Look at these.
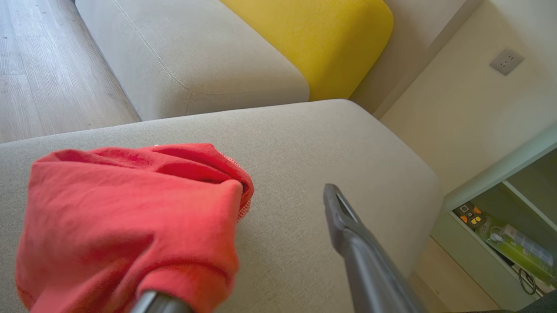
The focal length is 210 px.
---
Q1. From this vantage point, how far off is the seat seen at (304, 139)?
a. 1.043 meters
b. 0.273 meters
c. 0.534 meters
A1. c

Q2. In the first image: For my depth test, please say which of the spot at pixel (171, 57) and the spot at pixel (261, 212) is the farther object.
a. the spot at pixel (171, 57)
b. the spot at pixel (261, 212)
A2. a

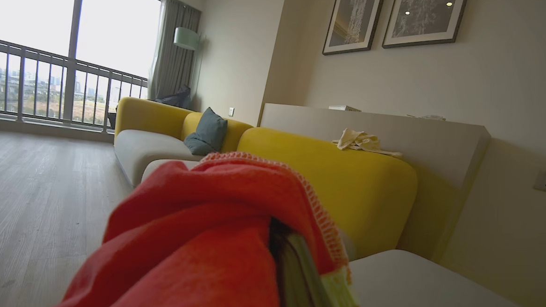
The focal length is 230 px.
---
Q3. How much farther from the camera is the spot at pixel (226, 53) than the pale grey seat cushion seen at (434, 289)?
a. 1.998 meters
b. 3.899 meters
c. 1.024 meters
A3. a

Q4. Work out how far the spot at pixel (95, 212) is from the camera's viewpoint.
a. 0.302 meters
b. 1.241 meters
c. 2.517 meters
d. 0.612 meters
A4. b

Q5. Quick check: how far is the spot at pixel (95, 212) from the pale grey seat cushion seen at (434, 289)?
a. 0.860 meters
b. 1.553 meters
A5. b

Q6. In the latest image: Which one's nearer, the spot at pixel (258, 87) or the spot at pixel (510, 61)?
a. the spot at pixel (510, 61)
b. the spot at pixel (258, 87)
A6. a

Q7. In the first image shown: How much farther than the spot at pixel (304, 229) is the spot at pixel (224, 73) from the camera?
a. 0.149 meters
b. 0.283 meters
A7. b

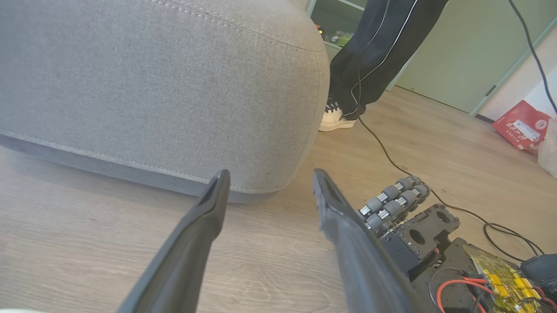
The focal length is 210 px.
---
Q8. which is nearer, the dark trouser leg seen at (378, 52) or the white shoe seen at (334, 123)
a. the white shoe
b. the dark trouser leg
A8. b

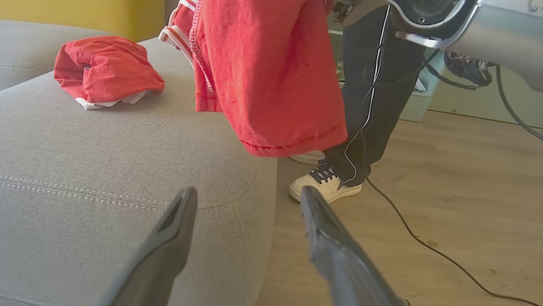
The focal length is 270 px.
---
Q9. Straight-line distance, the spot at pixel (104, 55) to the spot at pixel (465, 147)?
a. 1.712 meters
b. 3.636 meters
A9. a

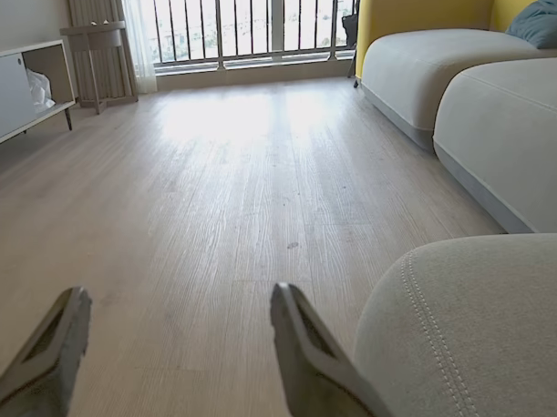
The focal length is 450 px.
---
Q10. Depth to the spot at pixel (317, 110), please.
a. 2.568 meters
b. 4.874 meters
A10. a

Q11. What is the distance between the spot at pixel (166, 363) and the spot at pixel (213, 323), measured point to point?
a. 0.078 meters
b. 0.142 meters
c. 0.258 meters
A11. b

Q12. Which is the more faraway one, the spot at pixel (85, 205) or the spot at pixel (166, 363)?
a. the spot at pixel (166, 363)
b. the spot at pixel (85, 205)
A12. b

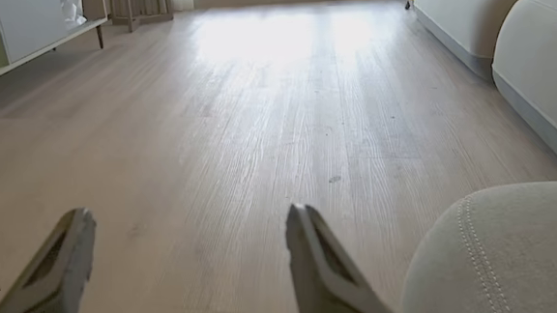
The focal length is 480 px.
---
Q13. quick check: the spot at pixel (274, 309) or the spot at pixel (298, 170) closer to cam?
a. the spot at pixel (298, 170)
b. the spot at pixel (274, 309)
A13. b

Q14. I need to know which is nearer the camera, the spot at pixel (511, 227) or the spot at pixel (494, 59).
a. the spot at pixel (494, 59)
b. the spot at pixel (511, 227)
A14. b

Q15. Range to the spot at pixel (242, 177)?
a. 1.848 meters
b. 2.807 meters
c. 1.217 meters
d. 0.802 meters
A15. c

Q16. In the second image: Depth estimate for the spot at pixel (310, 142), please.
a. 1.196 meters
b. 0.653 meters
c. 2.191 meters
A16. a

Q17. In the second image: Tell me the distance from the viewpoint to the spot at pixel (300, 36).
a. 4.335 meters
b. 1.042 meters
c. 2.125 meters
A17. c

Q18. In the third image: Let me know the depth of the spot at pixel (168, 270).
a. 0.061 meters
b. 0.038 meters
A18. a

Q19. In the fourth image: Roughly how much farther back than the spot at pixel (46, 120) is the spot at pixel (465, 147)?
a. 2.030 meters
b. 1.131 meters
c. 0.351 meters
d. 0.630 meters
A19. b

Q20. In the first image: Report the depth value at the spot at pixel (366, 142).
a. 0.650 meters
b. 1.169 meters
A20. a

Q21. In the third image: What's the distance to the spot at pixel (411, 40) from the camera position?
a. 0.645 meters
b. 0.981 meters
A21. a

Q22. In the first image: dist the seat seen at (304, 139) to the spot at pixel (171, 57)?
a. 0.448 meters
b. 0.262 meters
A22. a

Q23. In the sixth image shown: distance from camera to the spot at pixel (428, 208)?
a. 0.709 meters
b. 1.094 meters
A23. b

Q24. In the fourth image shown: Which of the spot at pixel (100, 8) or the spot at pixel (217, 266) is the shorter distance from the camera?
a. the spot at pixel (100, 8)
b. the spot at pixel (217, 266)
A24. b

